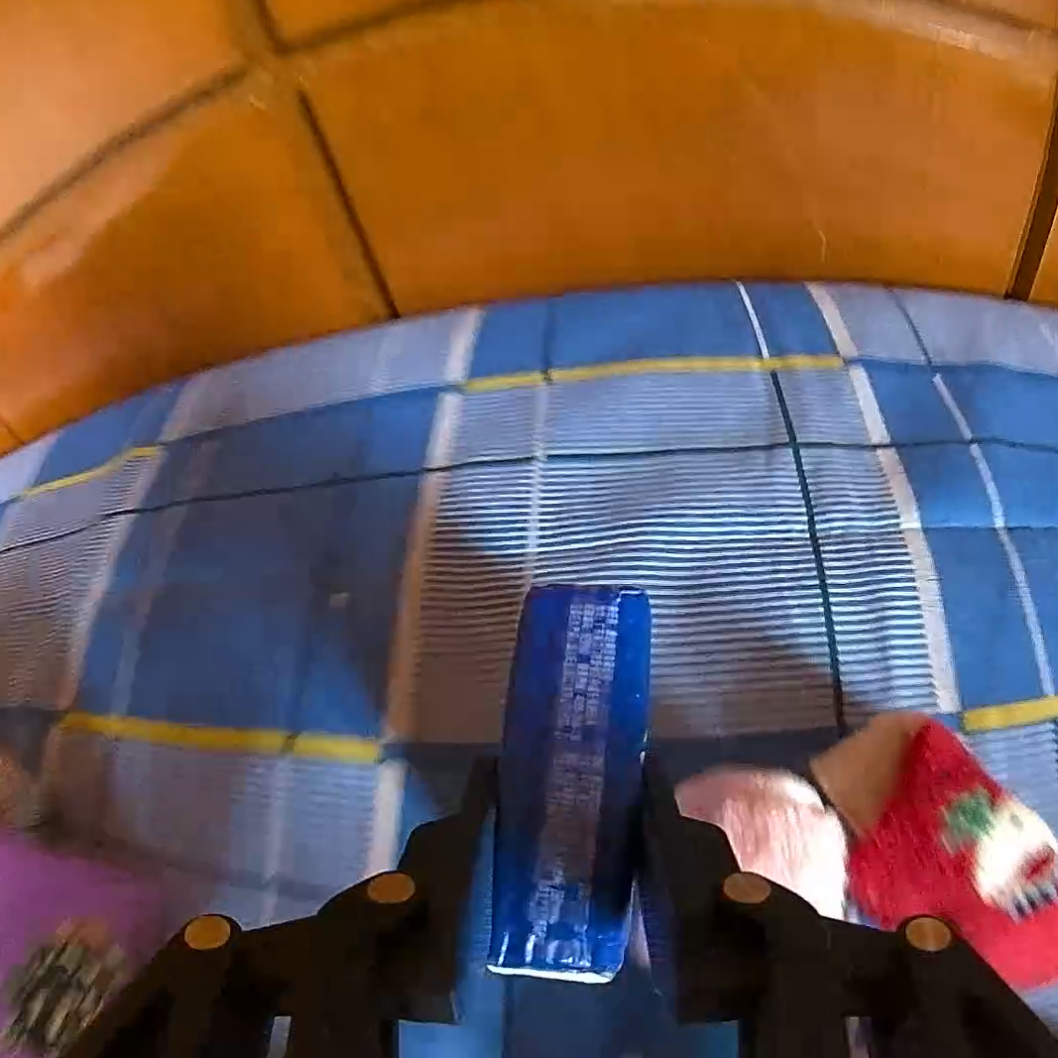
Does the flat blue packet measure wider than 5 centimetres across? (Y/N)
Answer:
N
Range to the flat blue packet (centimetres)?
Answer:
10.3 centimetres
